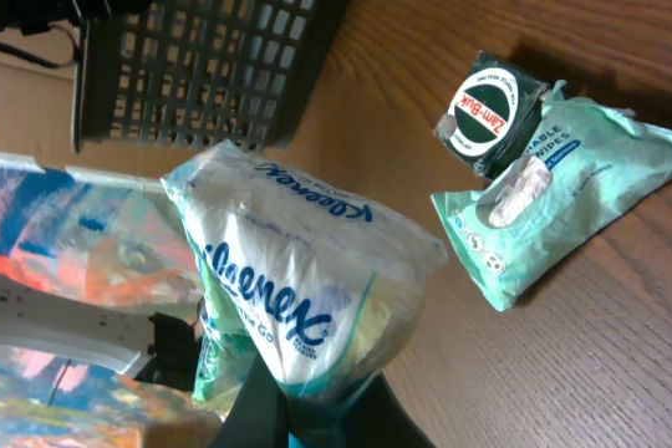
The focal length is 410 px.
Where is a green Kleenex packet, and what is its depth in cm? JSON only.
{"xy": [600, 157], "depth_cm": 17.9}
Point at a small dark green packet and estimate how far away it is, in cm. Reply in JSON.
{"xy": [487, 126], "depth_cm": 24.9}
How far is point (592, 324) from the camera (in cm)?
20.2
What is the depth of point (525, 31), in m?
0.259
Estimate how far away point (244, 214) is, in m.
0.085
